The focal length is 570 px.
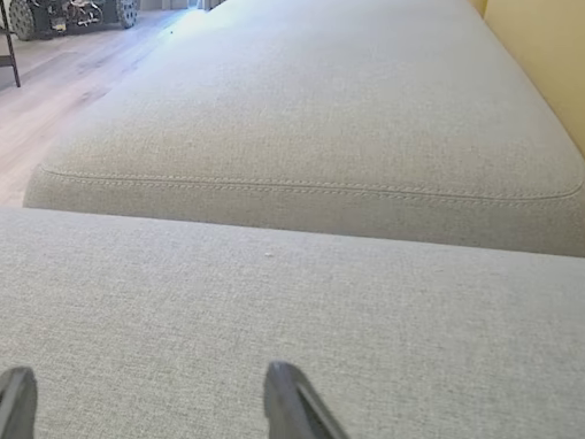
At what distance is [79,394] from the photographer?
215mm

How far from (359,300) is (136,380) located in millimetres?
122

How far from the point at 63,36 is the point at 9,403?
3422mm

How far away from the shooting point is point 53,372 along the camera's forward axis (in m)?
0.226

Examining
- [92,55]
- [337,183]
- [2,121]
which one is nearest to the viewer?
[337,183]

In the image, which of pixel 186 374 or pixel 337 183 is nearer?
pixel 186 374

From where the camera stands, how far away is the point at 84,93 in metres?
2.116

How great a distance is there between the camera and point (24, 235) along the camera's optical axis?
14.16 inches

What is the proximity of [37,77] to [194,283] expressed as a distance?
7.643 feet

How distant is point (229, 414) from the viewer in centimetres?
21.3

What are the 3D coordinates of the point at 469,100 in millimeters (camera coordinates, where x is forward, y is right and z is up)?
(687, 176, 118)

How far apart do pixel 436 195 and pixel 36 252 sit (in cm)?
35.0

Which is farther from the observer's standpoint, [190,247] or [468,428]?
[190,247]

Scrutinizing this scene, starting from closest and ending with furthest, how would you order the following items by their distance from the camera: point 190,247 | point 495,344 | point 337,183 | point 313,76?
point 495,344 < point 190,247 < point 337,183 < point 313,76

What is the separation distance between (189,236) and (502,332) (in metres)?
0.190

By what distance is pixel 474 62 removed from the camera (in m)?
0.832

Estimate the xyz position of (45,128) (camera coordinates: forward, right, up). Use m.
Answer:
(1.762, -0.774, 0.306)

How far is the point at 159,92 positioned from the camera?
0.705 metres

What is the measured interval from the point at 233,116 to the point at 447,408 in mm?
455

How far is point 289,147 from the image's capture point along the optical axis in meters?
0.578

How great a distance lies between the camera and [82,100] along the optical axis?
2.038 meters

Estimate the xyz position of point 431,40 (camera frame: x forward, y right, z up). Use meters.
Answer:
(0.922, 0.182, 0.241)

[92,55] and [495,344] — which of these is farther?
[92,55]
